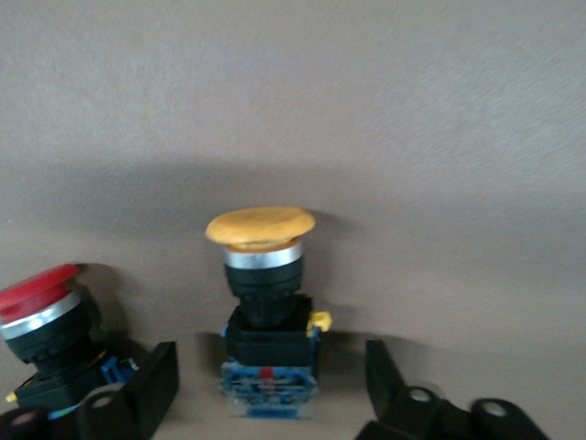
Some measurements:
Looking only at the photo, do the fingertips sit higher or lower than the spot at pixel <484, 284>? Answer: lower
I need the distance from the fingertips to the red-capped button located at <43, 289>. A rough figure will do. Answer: ~10 centimetres
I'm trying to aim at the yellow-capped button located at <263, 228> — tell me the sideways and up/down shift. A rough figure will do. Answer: left 0 centimetres, then up 6 centimetres
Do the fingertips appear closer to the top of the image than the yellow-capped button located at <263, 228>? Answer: no
